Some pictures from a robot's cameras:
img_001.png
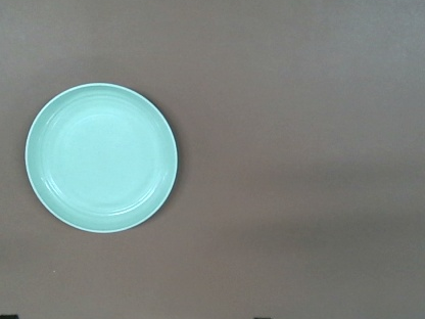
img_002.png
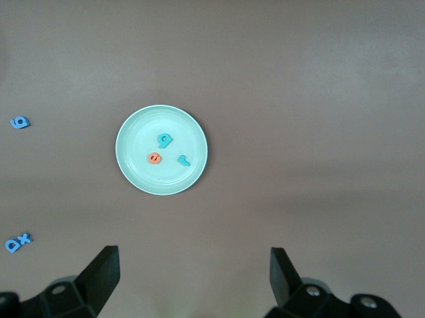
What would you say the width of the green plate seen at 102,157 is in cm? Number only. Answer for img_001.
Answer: 20.1
